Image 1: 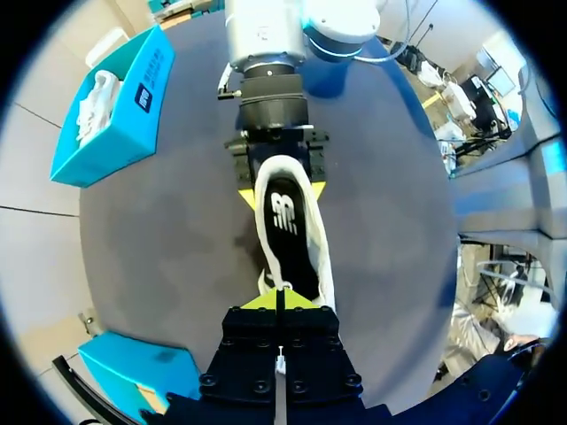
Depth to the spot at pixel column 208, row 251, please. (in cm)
29.4
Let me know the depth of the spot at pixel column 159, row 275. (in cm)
28.9
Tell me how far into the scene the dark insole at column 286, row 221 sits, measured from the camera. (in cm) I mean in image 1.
26.1
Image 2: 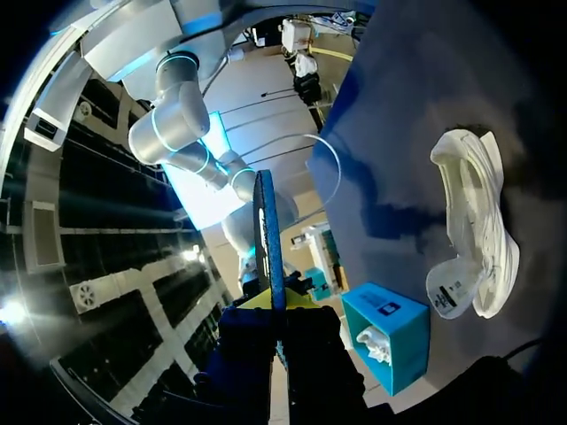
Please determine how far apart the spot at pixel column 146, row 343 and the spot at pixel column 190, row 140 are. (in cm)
522.2
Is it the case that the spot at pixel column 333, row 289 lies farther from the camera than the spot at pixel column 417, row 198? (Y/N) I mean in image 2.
Y
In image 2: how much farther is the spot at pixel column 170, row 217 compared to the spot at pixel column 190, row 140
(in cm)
530.6
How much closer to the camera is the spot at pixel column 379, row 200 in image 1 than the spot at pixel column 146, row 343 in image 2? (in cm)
261.1
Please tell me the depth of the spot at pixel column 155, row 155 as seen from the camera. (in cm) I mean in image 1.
30.4
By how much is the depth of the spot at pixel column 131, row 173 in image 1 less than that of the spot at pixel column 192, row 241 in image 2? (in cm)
610.5
